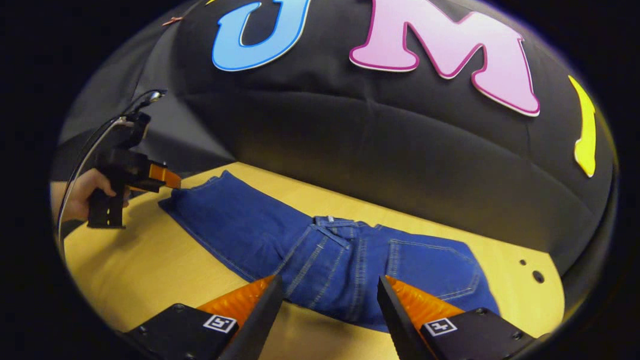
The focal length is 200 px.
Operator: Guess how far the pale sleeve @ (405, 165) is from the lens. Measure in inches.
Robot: pale sleeve not visible
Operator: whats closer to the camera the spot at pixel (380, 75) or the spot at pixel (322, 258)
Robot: the spot at pixel (322, 258)
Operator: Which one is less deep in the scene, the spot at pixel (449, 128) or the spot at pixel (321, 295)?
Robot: the spot at pixel (321, 295)
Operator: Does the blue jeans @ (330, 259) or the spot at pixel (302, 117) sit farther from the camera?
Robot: the spot at pixel (302, 117)
